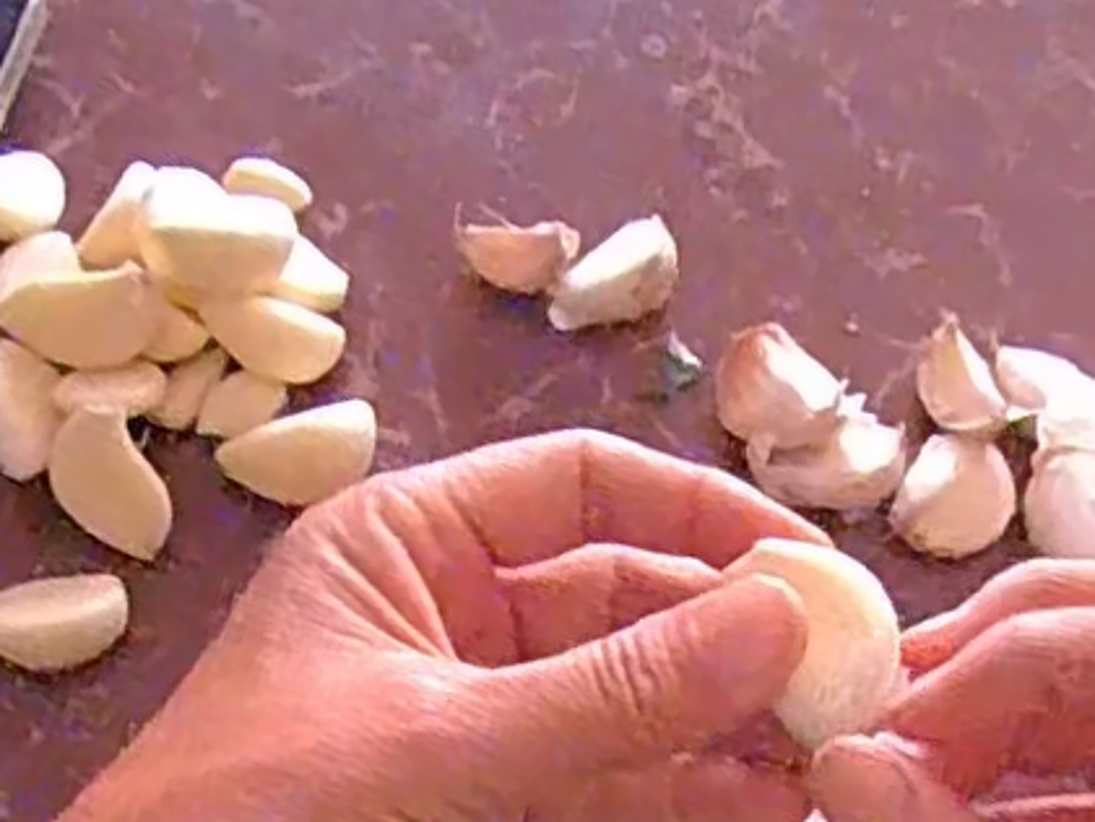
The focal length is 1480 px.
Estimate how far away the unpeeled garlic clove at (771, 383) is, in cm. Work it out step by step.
Opposite edges: (715, 385), (844, 386)
True size ≈ 3.0 cm
Apparent size = √((844 − 715)² + (386 − 385)²) = 129 px
Distance from the camera = focal length × true size ÷ apparent size = 1480 × 3.0 ÷ 129 = 34.4 cm
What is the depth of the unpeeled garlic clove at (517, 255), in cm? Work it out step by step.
Opposite edges: (454, 230), (580, 250)
True size ≈ 3.1 cm
Apparent size = √((580 − 454)² + (250 − 230)²) = 128 px
Distance from the camera = focal length × true size ÷ apparent size = 1480 × 3.1 ÷ 128 = 35.8 cm
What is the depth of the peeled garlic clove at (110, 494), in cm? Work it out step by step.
Opposite edges: (67, 414), (151, 560)
True size ≈ 3.5 cm
Apparent size = √((151 − 67)² + (560 − 414)²) = 168 px
Distance from the camera = focal length × true size ÷ apparent size = 1480 × 3.5 ÷ 168 = 30.8 cm
